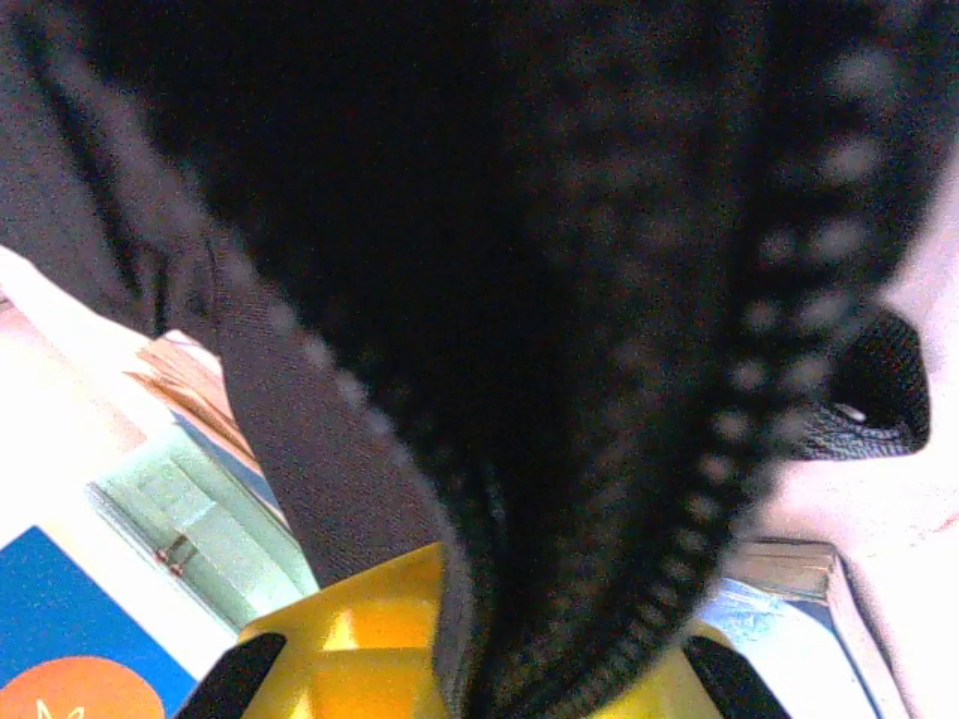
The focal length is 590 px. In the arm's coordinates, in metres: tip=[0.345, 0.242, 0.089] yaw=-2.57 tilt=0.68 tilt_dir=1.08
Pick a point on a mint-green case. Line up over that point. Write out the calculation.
Mint-green case: pixel (210, 516)
Spot straight below the gripper: (672, 318)
Error right in the picture ≈ -0.293 m
Error up in the picture ≈ -0.329 m
Picture right, in the arm's axes = (cos(yaw), sin(yaw)) = (cos(-2.57), sin(-2.57)) = (-0.841, -0.541)
Picture up, in the arm's axes = (-sin(yaw), cos(yaw)) = (0.541, -0.841)
Move = error right * picture right + error up * picture up = -0.293 * (-0.841, -0.541) + (-0.329) * (0.541, -0.841) = (0.068, 0.435) m
Goal = tip + move = (0.345, 0.242) + (0.068, 0.435) = (0.413, 0.677) m
Distance to move = sqrt(0.068^2 + 0.435^2) = 0.440 m
Lined up before the move (within 0.02 m)? 0.440 >= 0.02, so no
